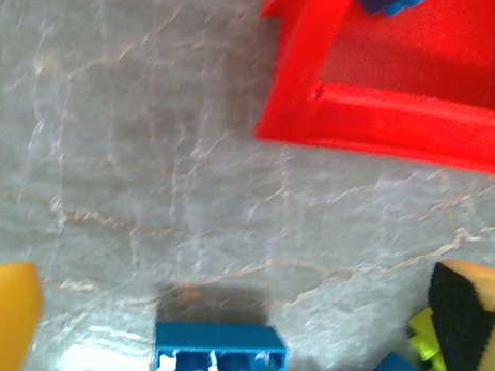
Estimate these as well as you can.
After swapping the blue lego at x=194, y=352 with the glossy blue brick at x=391, y=367, is the glossy blue brick at x=391, y=367 on the left or right side of the blue lego at x=194, y=352, as seen by the camera?
[1] right
[2] left
Answer:
[2] left
After a left-right mirror of this image, would the glossy blue brick at x=391, y=367 sit in the left or right half?
[1] right
[2] left
Answer:
[2] left
If I push the red tray at x=455, y=81 from its left side, will it move toward the centre or away from the centre of the photo?
[1] away from the centre
[2] toward the centre
Answer:
[1] away from the centre
If every pixel's x were replaced by width minus x, which side would the red tray at x=455, y=81 land on, left or right?
[1] left
[2] right
Answer:
[1] left
